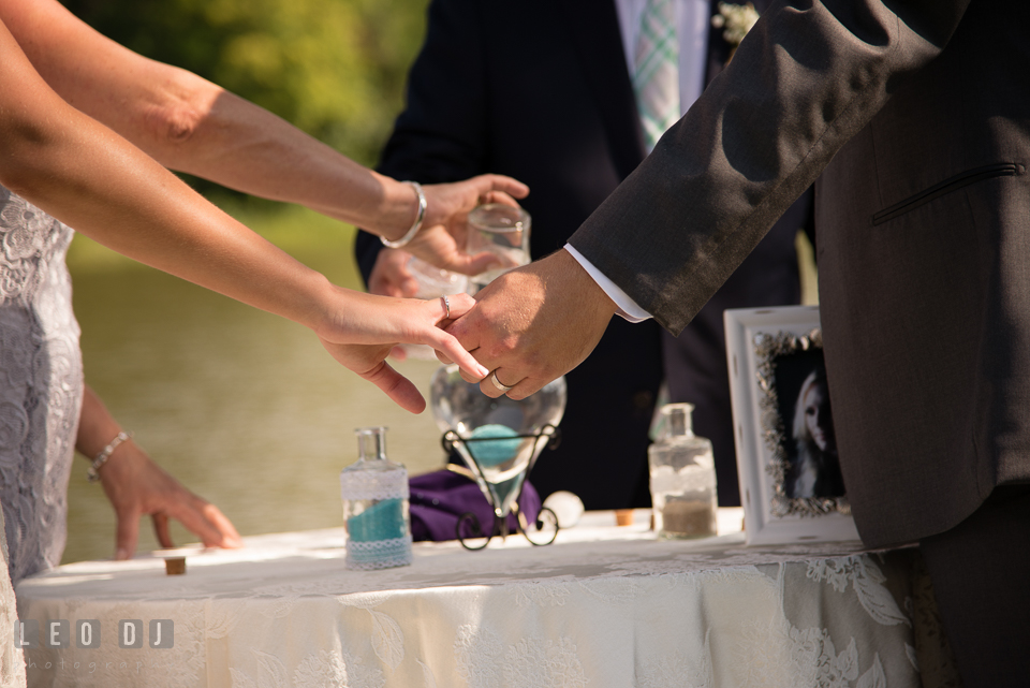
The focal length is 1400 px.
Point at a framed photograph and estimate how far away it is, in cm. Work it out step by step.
Location: (785, 428)
Edge pixels: (766, 308), (803, 540)
Size in pixels = sqrt((803 - 766)**2 + (540 - 308)**2) = 235 px
Actual size ~ 20.9 cm
Distance from the camera = focal length * actual size / size in pixels = 1400 * 20.9 / 235 = 124.5 cm
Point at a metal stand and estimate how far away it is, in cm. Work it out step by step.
Location: (500, 520)
Edge pixels: (496, 439), (506, 536)
Size in pixels = sqrt((506 - 496)**2 + (536 - 439)**2) = 98 px
Actual size ~ 9.4 cm
Distance from the camera = focal length * actual size / size in pixels = 1400 * 9.4 / 98 = 134.3 cm
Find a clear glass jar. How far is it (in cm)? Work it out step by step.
Location: (376, 506)
Edge pixels: (370, 427), (380, 568)
Size in pixels = sqrt((380 - 370)**2 + (568 - 427)**2) = 141 px
Actual size ~ 12.3 cm
Distance from the camera = focal length * actual size / size in pixels = 1400 * 12.3 / 141 = 122.1 cm
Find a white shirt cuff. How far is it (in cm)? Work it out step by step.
Location: (611, 290)
Edge pixels: (565, 244), (642, 321)
Size in pixels = sqrt((642 - 565)**2 + (321 - 244)**2) = 109 px
Actual size ~ 8.8 cm
Distance from the camera = focal length * actual size / size in pixels = 1400 * 8.8 / 109 = 113.0 cm
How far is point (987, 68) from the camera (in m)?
1.067
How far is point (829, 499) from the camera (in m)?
1.238
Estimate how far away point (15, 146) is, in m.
1.041
